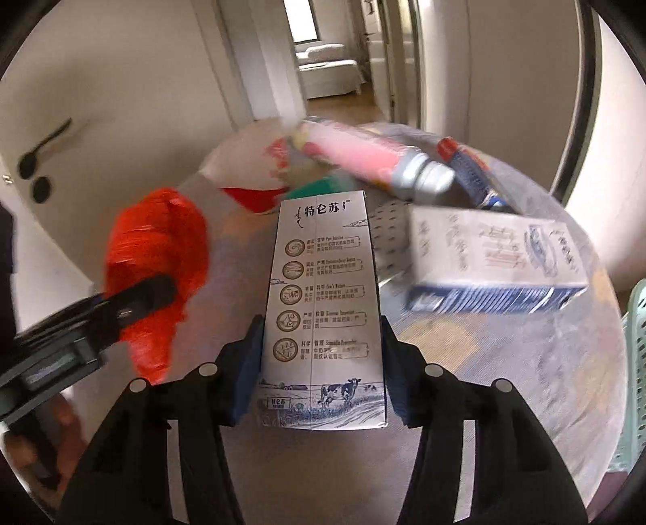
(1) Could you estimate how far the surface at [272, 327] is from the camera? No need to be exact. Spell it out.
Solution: ten centimetres
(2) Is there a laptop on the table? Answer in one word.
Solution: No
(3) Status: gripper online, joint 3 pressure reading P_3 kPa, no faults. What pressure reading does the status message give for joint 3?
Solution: P_3 kPa
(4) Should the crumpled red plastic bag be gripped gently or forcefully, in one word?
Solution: Gently
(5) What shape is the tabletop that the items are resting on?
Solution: Round or oval
